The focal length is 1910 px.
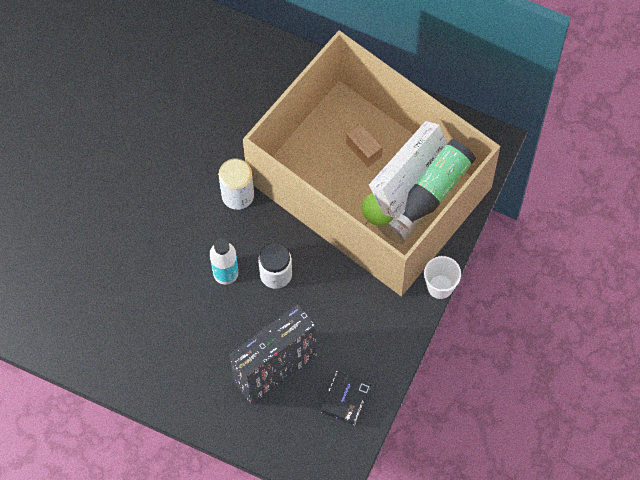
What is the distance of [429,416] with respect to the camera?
14.798 ft

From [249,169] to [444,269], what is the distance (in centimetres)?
43.7

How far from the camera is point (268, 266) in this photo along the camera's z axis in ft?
12.291

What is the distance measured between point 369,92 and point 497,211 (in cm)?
84.9

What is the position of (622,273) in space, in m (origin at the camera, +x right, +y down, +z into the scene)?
(0.731, 0.081, 4.628)

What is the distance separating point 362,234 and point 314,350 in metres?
0.254

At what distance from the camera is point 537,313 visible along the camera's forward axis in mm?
4595

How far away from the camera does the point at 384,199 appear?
145.91 inches

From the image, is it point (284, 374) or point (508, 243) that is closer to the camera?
point (284, 374)

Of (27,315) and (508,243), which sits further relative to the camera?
(508,243)

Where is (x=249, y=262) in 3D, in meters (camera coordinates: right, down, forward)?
(-0.142, 0.045, 3.865)

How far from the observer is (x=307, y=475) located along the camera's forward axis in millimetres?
3716

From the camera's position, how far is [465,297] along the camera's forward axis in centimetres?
461.0

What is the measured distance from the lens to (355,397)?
3741mm

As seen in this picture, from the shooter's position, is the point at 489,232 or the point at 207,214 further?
the point at 489,232

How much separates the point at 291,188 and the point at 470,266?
987 mm

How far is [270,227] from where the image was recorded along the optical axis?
3891mm

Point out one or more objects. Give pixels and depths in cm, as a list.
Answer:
- box (346, 398): 374.0 cm
- bottle (436, 182): 370.2 cm
